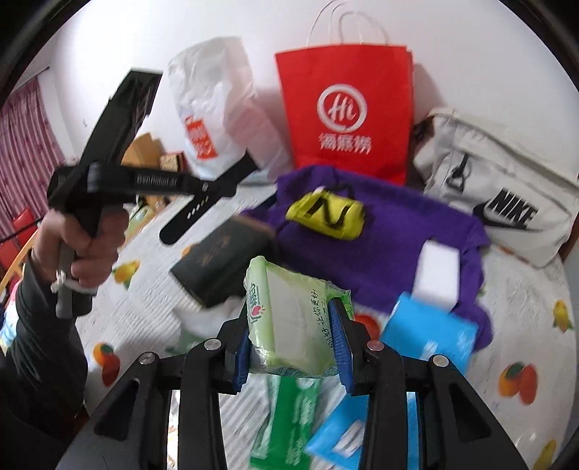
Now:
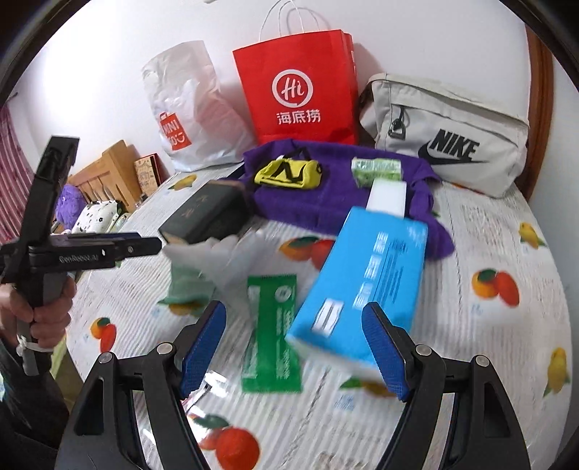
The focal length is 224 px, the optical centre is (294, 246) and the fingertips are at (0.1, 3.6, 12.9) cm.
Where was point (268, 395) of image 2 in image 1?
out of view
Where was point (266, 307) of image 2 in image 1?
[285, 394]
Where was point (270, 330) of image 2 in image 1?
[286, 418]
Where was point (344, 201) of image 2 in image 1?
[389, 264]
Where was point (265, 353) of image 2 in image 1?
[278, 439]
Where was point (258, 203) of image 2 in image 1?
[289, 249]
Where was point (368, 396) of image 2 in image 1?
out of view
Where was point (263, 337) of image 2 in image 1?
[278, 423]
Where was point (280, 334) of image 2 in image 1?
[296, 423]
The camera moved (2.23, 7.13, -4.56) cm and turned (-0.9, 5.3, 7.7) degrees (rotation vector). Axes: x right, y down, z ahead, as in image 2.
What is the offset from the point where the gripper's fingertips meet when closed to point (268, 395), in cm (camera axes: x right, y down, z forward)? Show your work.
Match in image 1: out of view, so can't triangulate
Depth ≈ 16.8 cm
Right of the camera ≈ -2.4 cm
Down from the camera ≈ 13.5 cm
Offset = (right, down, depth) - fingertips = (-2.4, 13.5, 16.8) - (0.1, 3.6, 12.9) = (-2.5, 9.9, 3.9) cm
Between the fingers? no
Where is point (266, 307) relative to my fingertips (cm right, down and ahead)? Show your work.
Match in image 1: (285, 394)
Lens distortion: too large to triangulate
Depth ≈ 22.1 cm
Right of the camera ≈ -2.9 cm
Down from the camera ≈ 6.3 cm
Offset = (right, down, depth) - fingertips = (-2.9, 6.3, 22.1) - (0.1, 3.6, 12.9) = (-3.0, 2.7, 9.2) cm
Between the fingers? no
